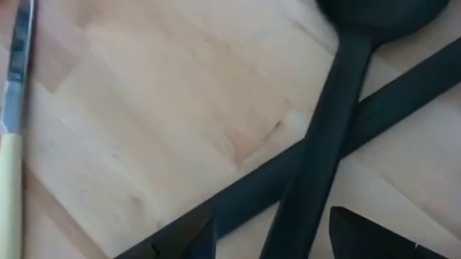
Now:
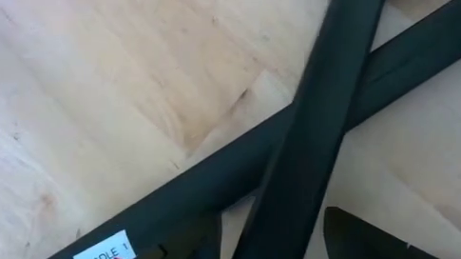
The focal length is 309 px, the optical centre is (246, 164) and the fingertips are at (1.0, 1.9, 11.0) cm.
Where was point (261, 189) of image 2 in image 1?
[282, 199]
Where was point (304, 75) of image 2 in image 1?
[313, 117]
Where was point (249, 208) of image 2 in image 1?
[275, 213]
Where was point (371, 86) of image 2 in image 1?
[366, 120]
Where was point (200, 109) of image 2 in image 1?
[246, 136]
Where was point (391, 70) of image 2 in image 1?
[376, 113]
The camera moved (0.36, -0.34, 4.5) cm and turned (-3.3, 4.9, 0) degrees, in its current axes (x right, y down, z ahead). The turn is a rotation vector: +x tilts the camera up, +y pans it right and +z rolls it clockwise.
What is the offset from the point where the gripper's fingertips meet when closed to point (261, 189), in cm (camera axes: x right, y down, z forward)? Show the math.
Same point in image 1: (282, 199)
Lens distortion: small
Without the rotation = (282, 199) rotated by (3.3, -4.9, 0) degrees = (255, 181)
Parallax in y = 181 - 189 = -8 px, too small to triangulate
Estimated depth ≈ 9.0 cm
Right of the camera = (x - centre x) · depth / focal length = (261 - 246) · 9.0 / 309 = 0.4 cm
Down from the camera = (y - centre y) · depth / focal length = (189 - 164) · 9.0 / 309 = 0.7 cm
Offset = (right, down, depth) - fingertips = (0.4, 0.7, 9.0) - (1.0, 1.9, 11.0) = (-0.6, -1.2, -2.0) cm
Between the fingers? no
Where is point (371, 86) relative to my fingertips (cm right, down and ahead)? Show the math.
Same point in image 1: (366, 120)
Lens distortion: small
Without the rotation = (366, 120) rotated by (3.3, -4.9, 0) degrees = (337, 103)
Parallax in x = 337 - 371 = -34 px
Pixels from centre = 337 - 246 = 91 px
Depth = (focal length · move right - pixels from centre · move ahead) / parallax = (309 · 0.36 - 91 · 4.5) / (-34) = (111.24 - 409.5) / (-34) = -298.26 / (-34) = 8.8 cm
Right of the camera = (x - centre x) · depth / focal length = (371 - 246) · 8.8 / 309 = 3.6 cm
Down from the camera = (y - centre y) · depth / focal length = (86 - 164) · 8.8 / 309 = -2.2 cm
Offset = (right, down, depth) - fingertips = (3.6, -2.2, 8.8) - (1.0, 1.9, 11.0) = (2.6, -4.1, -2.2) cm
Between the fingers? no
